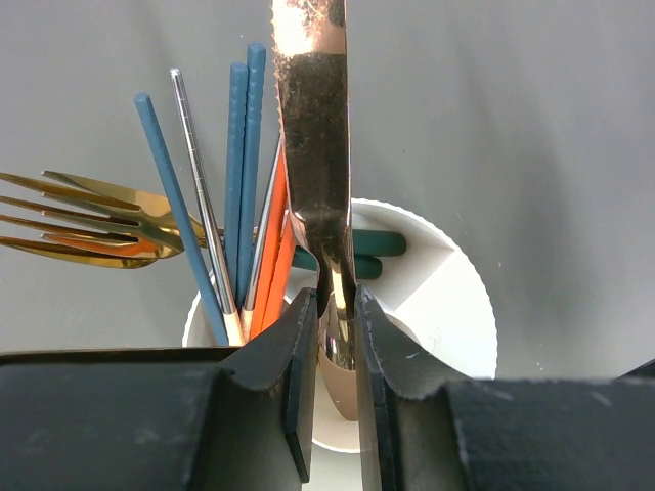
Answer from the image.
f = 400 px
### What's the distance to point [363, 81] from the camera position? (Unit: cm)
27.0 cm.

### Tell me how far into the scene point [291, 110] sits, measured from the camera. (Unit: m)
0.107 m.

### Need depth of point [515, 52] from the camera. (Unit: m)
0.283 m.

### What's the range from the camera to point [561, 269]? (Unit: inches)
11.8 in.

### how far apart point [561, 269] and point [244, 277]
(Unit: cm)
24.3 cm.

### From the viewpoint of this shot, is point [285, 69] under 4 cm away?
No.

